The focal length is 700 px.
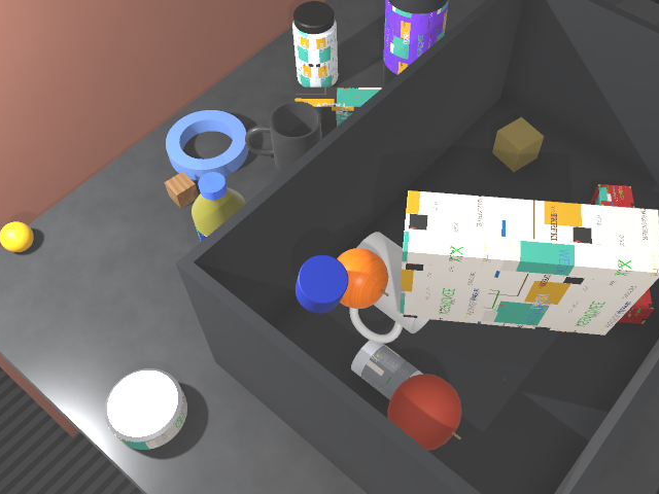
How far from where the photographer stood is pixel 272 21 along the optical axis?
1.223 m

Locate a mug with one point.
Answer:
(288, 125)

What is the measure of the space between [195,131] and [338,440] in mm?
548

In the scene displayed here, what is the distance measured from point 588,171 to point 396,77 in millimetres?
360

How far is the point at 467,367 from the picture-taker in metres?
0.825

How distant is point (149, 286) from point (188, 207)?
13.0 cm

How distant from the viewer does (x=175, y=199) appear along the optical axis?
96.7cm

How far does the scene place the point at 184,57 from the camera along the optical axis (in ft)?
3.625

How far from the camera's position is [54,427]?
4.816 ft

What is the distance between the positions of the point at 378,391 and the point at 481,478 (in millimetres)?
148

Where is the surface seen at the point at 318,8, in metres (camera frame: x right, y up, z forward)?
(-0.015, 0.342, 1.011)

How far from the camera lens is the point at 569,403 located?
79.6 centimetres

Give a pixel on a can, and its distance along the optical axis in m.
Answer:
(145, 409), 0.778 m

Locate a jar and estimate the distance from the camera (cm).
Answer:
(315,44), 101.3 cm

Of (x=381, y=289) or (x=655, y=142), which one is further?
(x=655, y=142)

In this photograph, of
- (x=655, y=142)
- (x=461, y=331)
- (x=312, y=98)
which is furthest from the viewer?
(x=312, y=98)

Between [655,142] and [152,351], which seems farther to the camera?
[655,142]

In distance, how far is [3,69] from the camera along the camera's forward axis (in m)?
0.874

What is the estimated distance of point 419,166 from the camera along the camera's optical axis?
96.9cm

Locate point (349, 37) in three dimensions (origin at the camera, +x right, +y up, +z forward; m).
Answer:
(0.033, 0.346, 1.161)
